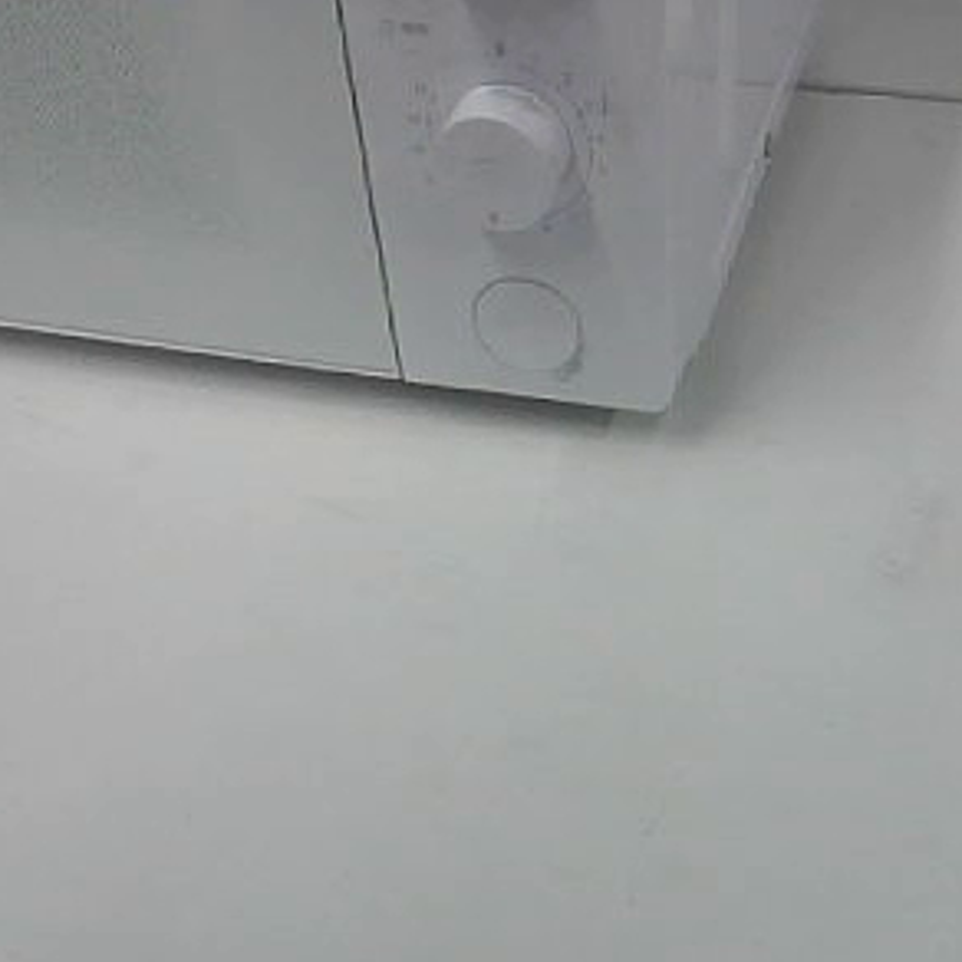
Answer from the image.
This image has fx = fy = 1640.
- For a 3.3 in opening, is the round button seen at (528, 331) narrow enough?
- Yes.
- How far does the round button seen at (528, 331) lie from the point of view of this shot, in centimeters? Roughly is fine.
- Along the camera's viewing axis, the round button seen at (528, 331) is 52 cm out.
